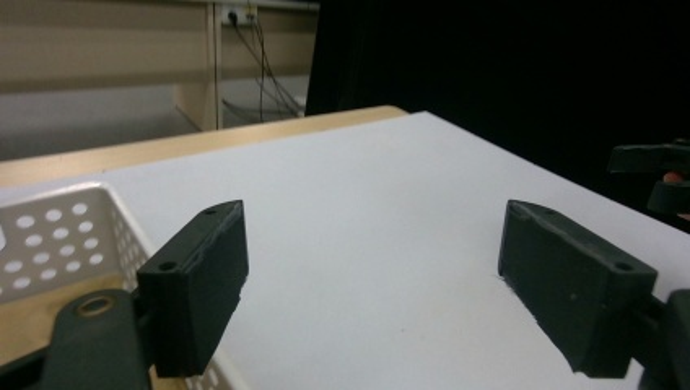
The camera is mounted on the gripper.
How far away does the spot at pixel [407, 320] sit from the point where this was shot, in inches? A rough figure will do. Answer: 12
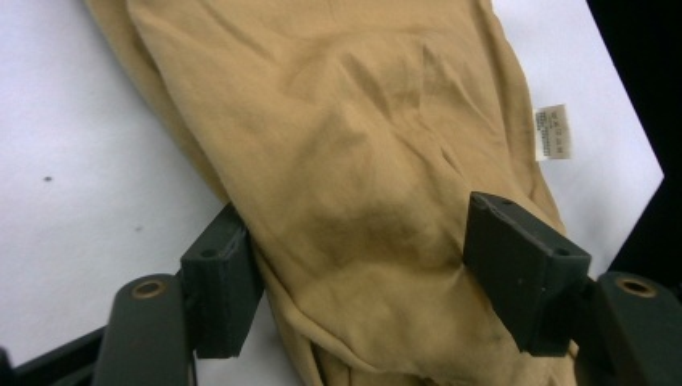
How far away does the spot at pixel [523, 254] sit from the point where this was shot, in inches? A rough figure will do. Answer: 3
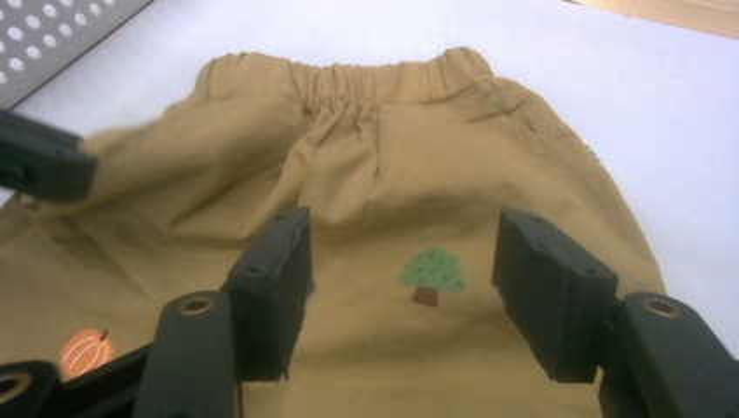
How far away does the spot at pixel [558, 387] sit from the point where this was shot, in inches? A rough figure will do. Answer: 6
